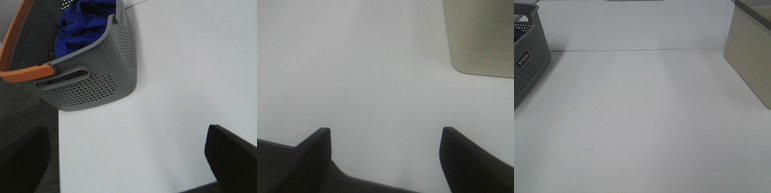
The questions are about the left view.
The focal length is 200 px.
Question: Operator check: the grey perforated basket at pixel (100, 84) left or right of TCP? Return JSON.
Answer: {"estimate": "left"}

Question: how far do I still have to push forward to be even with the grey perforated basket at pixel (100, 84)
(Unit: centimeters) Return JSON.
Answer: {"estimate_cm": 30.4}

